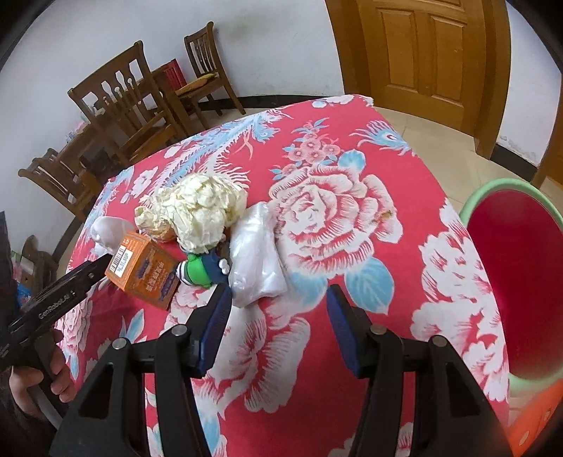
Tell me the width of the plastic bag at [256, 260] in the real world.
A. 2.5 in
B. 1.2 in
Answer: B. 1.2 in
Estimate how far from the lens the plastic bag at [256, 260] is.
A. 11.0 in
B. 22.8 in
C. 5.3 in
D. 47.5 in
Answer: C. 5.3 in
